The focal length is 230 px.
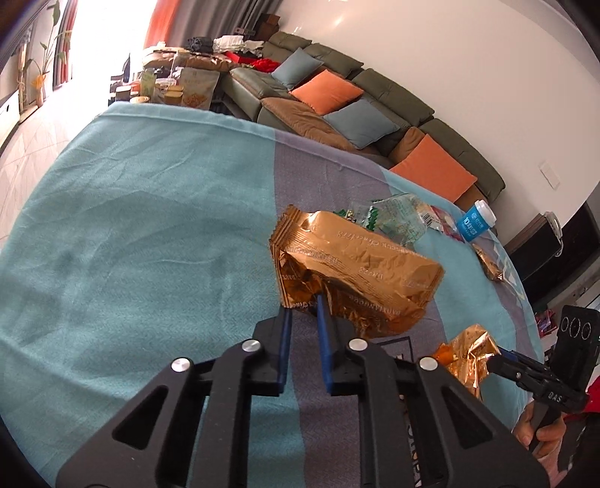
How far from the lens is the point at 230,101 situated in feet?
5.638

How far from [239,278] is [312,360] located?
2.58 inches

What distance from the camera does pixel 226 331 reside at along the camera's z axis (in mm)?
112

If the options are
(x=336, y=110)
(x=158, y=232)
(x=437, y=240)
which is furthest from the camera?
(x=336, y=110)

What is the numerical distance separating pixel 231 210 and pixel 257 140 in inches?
4.42

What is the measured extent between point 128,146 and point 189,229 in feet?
0.397

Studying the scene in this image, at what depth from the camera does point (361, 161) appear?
0.307m

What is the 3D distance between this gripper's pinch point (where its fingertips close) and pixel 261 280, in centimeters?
3.1

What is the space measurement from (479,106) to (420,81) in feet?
1.699

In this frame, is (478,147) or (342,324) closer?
(342,324)

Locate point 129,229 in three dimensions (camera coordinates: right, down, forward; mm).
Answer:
(-113, -8, 117)

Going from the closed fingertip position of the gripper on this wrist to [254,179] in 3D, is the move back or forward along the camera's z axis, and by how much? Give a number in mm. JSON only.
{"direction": "forward", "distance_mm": 66}

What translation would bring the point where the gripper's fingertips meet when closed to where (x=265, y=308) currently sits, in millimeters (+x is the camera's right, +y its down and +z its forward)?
(-23, 5, 1)

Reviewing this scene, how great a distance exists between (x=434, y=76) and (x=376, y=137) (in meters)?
0.796

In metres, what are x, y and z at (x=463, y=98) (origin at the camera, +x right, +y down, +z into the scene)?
(1.150, -1.031, 1.121)

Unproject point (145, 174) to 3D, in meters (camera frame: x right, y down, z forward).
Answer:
(-0.127, -0.054, 0.147)

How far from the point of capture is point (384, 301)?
0.122 m

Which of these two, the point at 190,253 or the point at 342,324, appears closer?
the point at 342,324

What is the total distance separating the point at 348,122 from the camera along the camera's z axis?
1394mm

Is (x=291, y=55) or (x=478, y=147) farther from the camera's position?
(x=291, y=55)

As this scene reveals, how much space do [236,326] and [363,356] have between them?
7.4 centimetres

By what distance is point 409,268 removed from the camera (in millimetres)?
125

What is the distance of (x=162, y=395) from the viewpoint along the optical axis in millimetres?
49

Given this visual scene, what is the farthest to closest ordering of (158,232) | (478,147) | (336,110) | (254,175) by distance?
(336,110)
(478,147)
(254,175)
(158,232)

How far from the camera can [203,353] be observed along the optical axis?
99mm

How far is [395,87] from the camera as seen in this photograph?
1379mm

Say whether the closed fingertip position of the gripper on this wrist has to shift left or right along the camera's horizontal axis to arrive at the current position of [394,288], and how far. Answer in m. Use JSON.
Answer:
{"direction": "right", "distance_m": 0.052}
